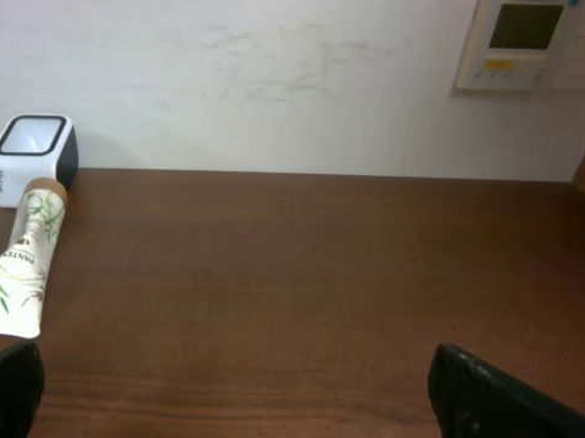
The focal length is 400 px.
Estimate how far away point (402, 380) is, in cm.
29.6
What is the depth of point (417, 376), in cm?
29.8
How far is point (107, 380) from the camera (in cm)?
28.7
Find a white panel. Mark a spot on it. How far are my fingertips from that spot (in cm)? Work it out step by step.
Where the fingertips would meet: pixel (233, 362), depth: about 9.5 cm
White panel: pixel (530, 44), depth: about 53.1 cm
Ahead = object depth - fingertip depth = 53.1 - 9.5 = 43.6 cm
Right of the fingertips: about 40.3 cm
Down from the fingertips: about -27.0 cm
Total distance = sqrt(ahead^2 + right^2 + down^2) = sqrt(43.6^2 + 40.3^2 + (-27.0)^2) = 65.2 cm
